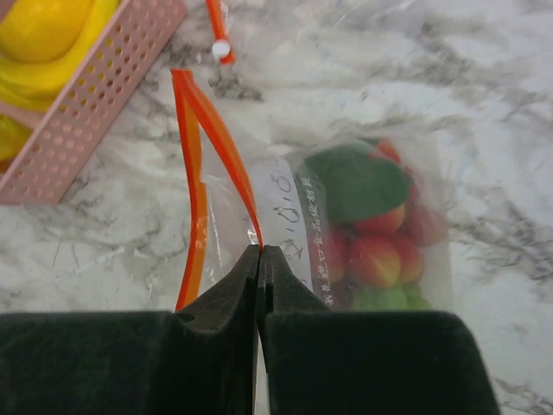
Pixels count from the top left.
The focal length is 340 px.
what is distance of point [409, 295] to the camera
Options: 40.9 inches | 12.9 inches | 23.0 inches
12.9 inches

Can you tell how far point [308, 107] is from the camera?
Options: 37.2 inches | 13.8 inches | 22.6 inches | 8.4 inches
13.8 inches

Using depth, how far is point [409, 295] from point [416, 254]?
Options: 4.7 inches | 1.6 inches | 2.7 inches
1.6 inches

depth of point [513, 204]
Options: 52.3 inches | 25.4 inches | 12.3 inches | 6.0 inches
12.3 inches

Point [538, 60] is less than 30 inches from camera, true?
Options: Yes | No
Yes

